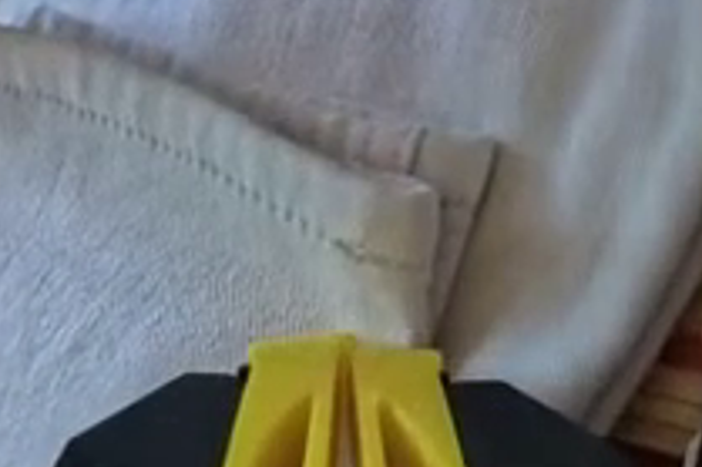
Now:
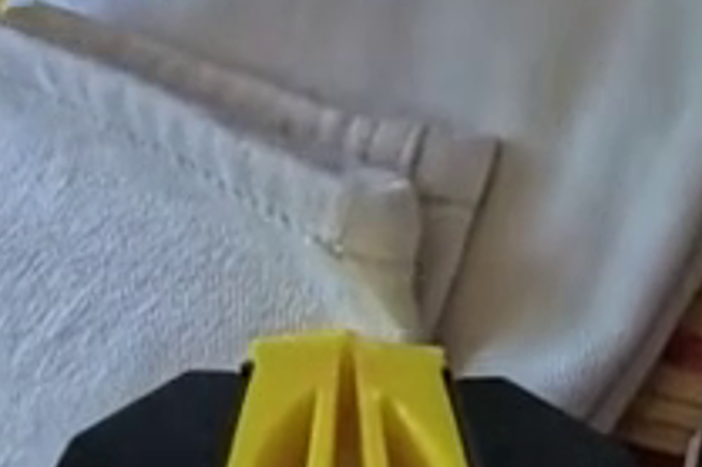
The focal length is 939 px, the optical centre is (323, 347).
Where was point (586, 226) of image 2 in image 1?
[581, 226]
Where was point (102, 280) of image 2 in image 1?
[113, 292]
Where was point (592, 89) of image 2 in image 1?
[588, 91]
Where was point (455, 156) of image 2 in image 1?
[452, 158]
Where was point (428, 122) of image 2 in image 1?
[426, 125]
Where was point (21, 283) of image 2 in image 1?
[38, 296]
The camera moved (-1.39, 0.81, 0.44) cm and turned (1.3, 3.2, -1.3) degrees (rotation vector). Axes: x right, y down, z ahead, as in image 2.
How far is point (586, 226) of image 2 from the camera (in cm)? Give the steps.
Same point in image 1: (581, 226)
Lens distortion: too large to triangulate
Depth by eye: about 23.7 cm
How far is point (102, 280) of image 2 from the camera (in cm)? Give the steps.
Same point in image 1: (113, 292)
Lens distortion: small
Corrected for the turn = (113, 292) rotated by (-1.3, -3.2, 1.3) degrees = (59, 307)
Shift in x = 59 - 102 = -43 px
Pixels from centre = 59 - 323 = -264 px
Depth = (focal length * move right - pixels from centre * move ahead) / shift = (939 * (-1.39) - (-264) * 0.44) / (-43) = (-1305.21 - (-116.16)) / (-43) = -1189.05 / (-43) = 27.7 cm
